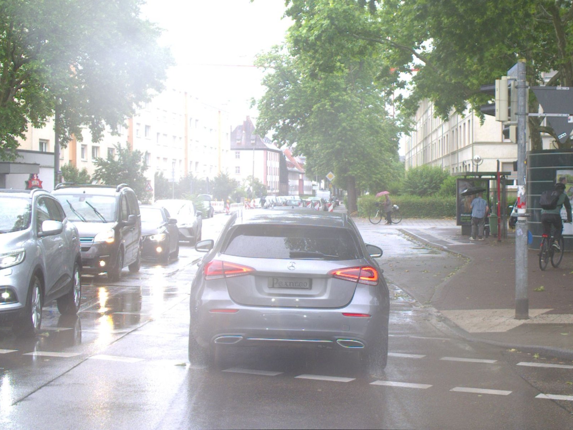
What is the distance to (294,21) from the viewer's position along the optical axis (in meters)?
43.2

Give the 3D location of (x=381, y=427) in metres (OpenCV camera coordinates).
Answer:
(0.77, 1.72, 9.96)

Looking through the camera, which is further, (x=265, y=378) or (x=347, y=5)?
(x=347, y=5)

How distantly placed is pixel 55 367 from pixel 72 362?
1.13 feet

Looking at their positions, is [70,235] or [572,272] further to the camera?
[572,272]

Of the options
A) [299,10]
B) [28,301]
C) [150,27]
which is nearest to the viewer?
[28,301]

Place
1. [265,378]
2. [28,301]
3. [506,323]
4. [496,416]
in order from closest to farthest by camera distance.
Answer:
[496,416], [265,378], [28,301], [506,323]

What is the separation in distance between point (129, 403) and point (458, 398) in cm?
266

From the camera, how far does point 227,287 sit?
1024 centimetres

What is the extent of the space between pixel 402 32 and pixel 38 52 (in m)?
25.6

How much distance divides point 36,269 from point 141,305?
3.00 meters

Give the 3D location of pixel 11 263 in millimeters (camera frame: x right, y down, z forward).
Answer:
(-2807, 497, 12572)

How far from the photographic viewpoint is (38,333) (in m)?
12.8

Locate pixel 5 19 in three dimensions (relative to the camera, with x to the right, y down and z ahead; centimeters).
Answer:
(-1251, -866, 5489)

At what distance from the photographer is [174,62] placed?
6041 cm

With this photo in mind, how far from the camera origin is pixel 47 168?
69378 millimetres

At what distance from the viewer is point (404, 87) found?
4584 cm

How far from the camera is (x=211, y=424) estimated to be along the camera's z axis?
994 cm

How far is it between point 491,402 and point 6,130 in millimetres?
47938

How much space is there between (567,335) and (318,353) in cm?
572

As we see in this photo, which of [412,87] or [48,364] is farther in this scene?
[412,87]

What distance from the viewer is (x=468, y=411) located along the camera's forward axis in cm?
949

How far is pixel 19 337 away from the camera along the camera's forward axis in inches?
491
